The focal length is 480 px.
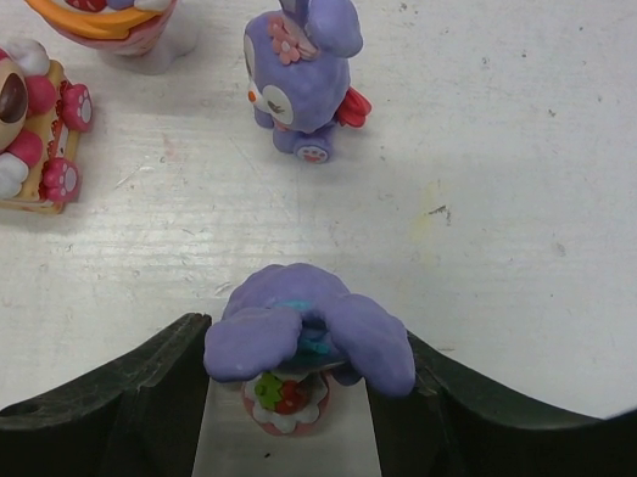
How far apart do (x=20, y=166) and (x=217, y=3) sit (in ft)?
0.326

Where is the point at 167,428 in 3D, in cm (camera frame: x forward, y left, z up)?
(9.6, 3.1, -3.9)

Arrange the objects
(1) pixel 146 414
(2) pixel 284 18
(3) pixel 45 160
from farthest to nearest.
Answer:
1. (3) pixel 45 160
2. (2) pixel 284 18
3. (1) pixel 146 414

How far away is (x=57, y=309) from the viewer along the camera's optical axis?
0.515 ft

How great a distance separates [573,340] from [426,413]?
0.112 meters

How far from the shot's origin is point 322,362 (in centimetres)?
11.3

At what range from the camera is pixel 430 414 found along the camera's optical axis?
8.2cm

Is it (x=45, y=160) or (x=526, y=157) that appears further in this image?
(x=526, y=157)

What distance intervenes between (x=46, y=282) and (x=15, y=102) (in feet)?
0.201

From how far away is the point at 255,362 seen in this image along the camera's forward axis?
7.4 centimetres

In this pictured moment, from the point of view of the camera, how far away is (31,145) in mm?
140

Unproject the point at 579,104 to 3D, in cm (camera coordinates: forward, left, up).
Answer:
(19.1, -10.0, 5.2)

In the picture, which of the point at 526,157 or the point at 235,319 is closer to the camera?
the point at 235,319

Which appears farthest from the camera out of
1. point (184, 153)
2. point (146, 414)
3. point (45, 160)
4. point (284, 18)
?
point (184, 153)

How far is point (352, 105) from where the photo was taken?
6.03 inches

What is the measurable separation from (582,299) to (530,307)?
0.020 m

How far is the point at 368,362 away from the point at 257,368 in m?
0.020

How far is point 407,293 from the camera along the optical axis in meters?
0.169

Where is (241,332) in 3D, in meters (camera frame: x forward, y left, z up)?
(0.078, 0.013, -0.015)

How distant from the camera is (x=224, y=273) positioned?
0.165 meters

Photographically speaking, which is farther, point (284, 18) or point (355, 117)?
point (355, 117)

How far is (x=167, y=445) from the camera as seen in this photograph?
0.314ft

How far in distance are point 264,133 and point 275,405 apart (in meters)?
0.097
